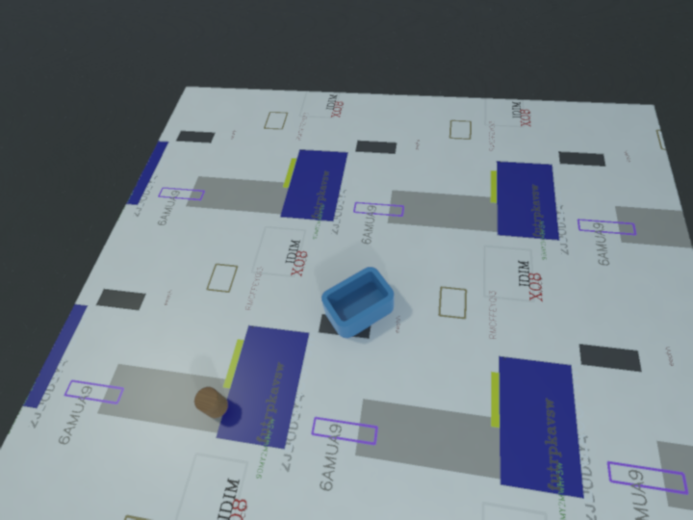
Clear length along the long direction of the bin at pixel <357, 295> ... 6.2 centimeters
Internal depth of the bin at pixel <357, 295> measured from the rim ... 2.7 centimeters
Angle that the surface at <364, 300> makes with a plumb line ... 90 degrees
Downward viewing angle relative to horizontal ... 58 degrees
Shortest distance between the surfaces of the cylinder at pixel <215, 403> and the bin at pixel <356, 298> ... 14.1 centimeters
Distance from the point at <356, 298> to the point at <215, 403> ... 19.3 centimeters
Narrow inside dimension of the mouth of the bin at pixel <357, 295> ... 3.8 centimeters
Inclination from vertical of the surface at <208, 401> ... 89 degrees
